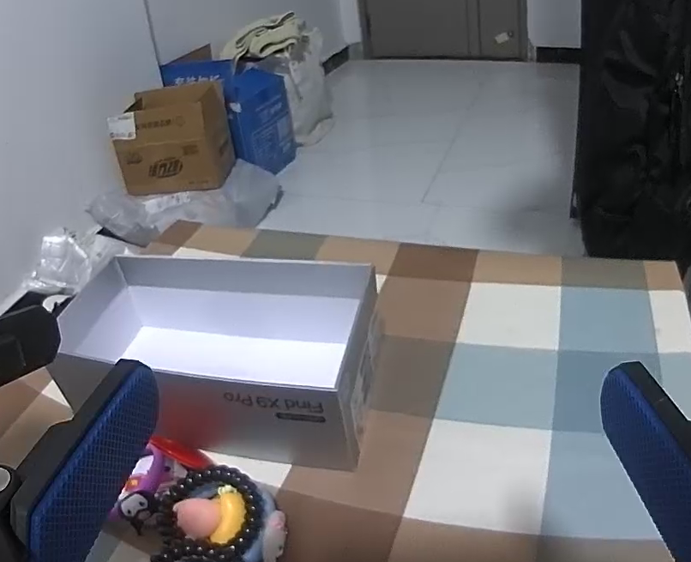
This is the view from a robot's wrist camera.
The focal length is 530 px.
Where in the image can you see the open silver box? (282, 401)
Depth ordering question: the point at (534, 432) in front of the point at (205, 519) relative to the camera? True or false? false
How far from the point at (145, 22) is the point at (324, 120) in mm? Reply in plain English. Between the point at (324, 120) and the point at (145, 22), the distance is 722 millimeters.
